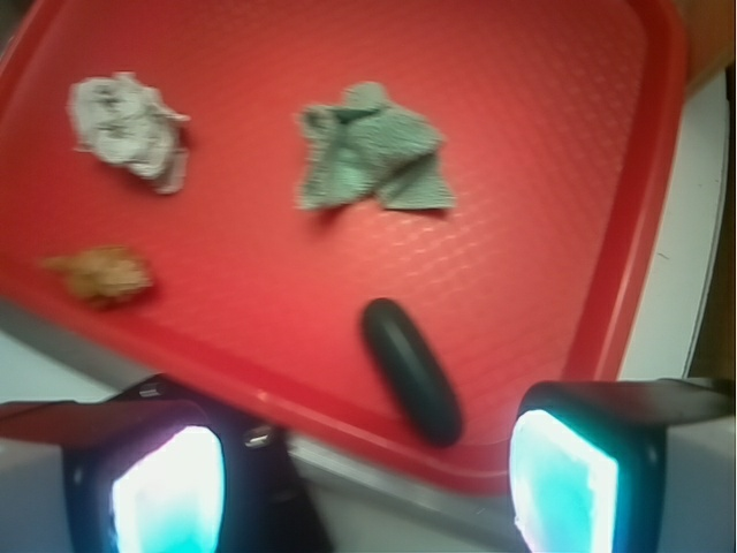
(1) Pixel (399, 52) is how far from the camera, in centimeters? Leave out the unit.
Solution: 20.3
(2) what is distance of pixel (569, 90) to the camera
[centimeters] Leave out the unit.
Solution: 19.6
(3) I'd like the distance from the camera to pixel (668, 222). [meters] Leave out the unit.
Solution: 0.184
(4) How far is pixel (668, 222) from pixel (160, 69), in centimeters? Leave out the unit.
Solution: 29.0
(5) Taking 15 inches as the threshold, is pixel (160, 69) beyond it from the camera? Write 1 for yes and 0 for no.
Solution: 0
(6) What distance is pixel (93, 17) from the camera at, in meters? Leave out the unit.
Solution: 0.216
